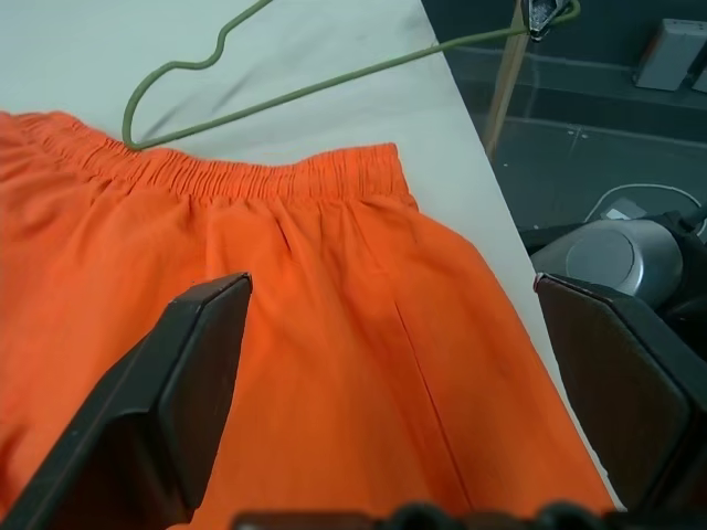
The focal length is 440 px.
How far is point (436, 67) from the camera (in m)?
0.346
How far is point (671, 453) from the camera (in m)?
0.062
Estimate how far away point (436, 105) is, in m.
0.319
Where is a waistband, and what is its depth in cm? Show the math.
Position in the image: (355, 171)
Edges: (36, 146), (405, 181)
Span in the image = sqrt((405 - 36)^2 + (181 - 146)^2) = 371 px
Physical span: about 20.4 cm
Depth = focal length * physical span / span in the image = 440 * 20.4 / 371 = 24.2 cm
